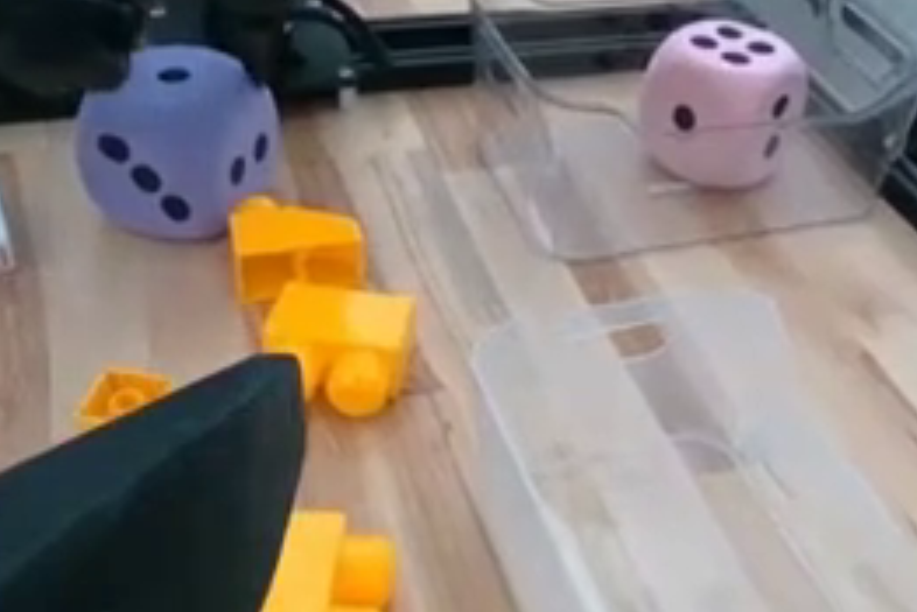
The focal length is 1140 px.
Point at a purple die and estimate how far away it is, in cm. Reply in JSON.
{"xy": [176, 141], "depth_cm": 58.2}
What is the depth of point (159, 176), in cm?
58.8
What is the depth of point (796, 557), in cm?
48.8
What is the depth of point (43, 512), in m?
0.07
